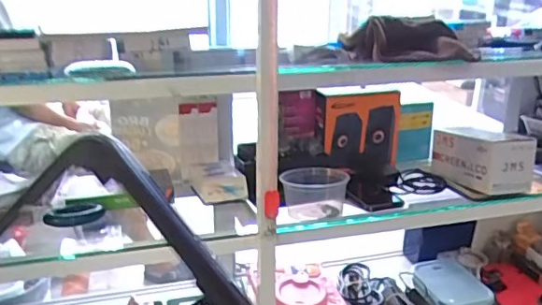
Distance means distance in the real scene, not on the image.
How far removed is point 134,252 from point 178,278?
1.408ft

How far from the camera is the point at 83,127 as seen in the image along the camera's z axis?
1.51m

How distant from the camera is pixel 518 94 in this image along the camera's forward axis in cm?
122.0

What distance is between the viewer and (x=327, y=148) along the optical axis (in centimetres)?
103.7

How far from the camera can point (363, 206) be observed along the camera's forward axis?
0.89 meters

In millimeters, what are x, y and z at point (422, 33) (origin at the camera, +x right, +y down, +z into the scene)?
(259, -203, 896)

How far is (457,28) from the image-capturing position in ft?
3.15

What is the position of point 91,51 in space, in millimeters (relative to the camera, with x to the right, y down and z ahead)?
(-262, -146, 765)

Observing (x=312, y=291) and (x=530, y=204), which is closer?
(x=530, y=204)

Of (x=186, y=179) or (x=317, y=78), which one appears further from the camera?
(x=186, y=179)

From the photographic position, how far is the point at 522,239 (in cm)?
123.9

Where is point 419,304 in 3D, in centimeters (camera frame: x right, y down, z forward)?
(30.3, 31.1, 107.5)

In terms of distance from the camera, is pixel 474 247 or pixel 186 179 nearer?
pixel 186 179

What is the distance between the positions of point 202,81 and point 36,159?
0.91m

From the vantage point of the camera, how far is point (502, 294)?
109.3cm

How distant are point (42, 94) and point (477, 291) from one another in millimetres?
923

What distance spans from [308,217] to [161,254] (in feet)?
0.83

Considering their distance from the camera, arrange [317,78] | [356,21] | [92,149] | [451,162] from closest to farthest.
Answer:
[317,78]
[451,162]
[92,149]
[356,21]

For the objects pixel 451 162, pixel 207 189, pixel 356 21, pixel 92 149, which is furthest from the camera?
pixel 356 21

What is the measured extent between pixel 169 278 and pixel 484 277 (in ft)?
2.30

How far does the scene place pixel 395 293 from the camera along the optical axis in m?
1.11

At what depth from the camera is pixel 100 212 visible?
0.88 meters

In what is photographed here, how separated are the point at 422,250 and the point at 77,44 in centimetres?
92.7
